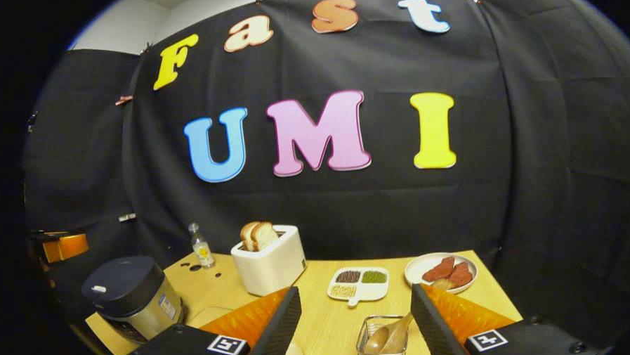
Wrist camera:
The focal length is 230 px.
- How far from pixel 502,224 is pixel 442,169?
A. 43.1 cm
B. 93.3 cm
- A
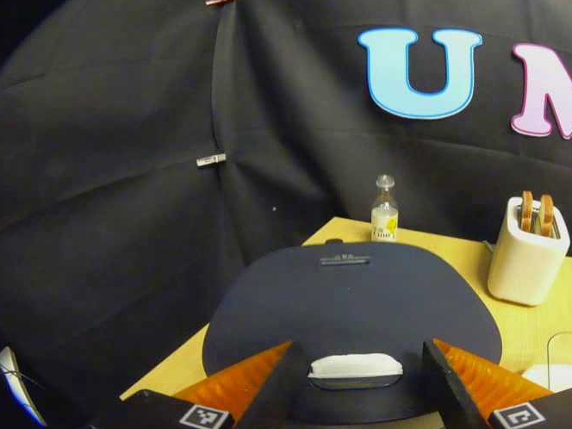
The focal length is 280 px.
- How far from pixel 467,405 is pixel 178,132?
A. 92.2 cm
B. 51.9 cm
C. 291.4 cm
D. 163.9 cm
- A
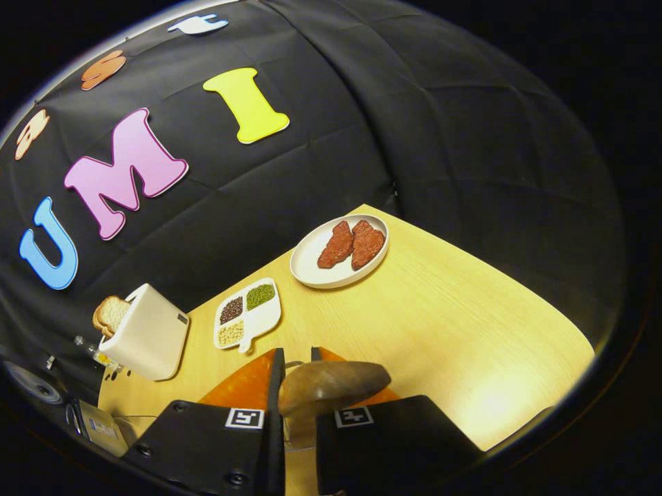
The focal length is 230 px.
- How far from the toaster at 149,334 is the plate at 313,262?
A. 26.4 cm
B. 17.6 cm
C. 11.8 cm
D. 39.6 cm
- D
